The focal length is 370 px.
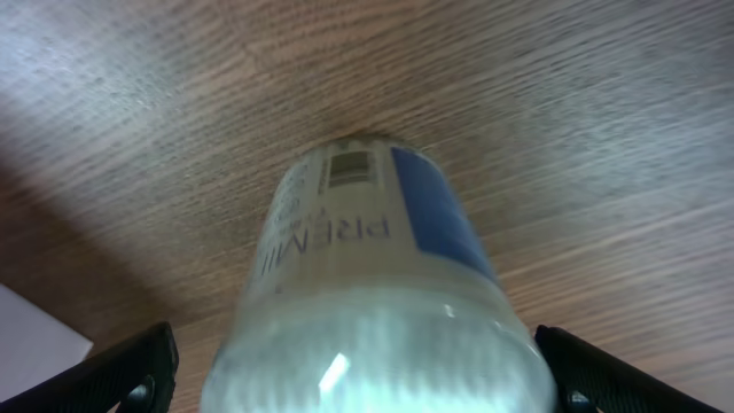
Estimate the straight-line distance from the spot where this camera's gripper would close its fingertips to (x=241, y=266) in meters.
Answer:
0.092

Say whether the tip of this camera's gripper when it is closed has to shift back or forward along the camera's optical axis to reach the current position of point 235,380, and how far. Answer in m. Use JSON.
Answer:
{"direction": "back", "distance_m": 0.025}

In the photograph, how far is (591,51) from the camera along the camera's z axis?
12.3 cm

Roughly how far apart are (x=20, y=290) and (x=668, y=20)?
11.06 inches

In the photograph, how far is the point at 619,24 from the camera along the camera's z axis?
4.67 inches

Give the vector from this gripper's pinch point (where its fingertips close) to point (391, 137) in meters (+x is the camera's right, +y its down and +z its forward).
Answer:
(0.010, -0.060, 0.042)

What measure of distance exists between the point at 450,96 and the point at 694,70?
8.4cm

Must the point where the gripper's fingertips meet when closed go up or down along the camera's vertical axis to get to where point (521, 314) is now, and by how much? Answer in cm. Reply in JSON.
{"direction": "down", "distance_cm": 2.2}

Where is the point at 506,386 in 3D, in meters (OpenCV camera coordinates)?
(0.026, 0.034, 0.069)

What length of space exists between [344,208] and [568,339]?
60mm

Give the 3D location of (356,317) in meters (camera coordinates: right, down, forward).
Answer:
(-0.001, 0.020, 0.067)

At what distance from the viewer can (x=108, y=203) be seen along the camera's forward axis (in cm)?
14.8

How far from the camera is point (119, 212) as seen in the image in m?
0.151

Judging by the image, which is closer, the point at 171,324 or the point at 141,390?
the point at 141,390

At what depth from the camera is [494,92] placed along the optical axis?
12.9 centimetres

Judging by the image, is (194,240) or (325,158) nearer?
(325,158)

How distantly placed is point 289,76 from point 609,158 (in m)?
0.125

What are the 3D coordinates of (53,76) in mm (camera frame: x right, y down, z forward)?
(-102, -43, 122)

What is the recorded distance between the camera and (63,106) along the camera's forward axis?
12.7 centimetres

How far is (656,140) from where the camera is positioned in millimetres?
141

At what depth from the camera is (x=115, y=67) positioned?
0.121 m

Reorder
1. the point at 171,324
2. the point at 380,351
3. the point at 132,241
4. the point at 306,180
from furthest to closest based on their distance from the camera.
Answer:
the point at 171,324 > the point at 132,241 > the point at 306,180 > the point at 380,351

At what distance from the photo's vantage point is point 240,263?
16.7 centimetres

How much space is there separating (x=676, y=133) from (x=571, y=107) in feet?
0.148

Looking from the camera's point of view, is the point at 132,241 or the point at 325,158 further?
the point at 132,241

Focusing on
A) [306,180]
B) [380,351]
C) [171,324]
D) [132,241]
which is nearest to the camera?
[380,351]

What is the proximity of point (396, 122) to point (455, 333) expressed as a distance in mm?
85
